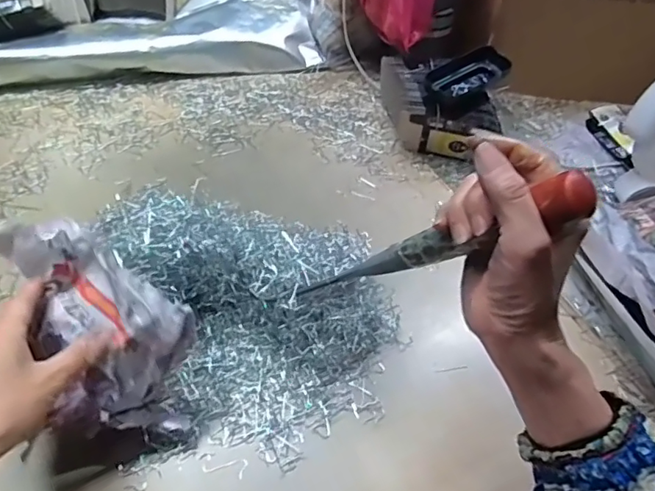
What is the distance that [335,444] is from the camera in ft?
1.46

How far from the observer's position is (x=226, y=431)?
1.466ft

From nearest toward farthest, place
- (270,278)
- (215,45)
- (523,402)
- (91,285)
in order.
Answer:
(523,402) → (91,285) → (270,278) → (215,45)

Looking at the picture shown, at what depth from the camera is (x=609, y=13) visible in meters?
0.78

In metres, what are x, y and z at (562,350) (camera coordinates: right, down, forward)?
(0.137, 0.062, 0.306)

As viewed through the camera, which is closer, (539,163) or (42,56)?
(539,163)

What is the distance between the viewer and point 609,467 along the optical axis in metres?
0.30

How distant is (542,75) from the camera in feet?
3.05

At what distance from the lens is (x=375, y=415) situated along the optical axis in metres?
0.46

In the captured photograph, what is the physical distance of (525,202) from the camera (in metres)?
0.28

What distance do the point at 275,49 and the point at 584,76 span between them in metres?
0.52

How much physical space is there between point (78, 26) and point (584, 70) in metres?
0.79

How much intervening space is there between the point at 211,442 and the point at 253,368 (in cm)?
7.1

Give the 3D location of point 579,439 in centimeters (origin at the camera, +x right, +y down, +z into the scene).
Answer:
(14.7, 11.3, 30.5)

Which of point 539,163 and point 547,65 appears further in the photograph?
point 547,65

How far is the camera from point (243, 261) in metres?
0.48

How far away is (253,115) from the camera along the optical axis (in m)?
0.71

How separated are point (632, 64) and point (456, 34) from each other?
0.29 metres

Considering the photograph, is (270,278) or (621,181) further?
(621,181)

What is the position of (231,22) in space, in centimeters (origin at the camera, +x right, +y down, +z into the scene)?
(-13.7, -31.8, 75.2)

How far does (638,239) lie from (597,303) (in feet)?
0.25

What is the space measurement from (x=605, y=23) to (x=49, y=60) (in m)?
0.80

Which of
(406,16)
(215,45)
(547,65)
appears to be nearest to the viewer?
(406,16)
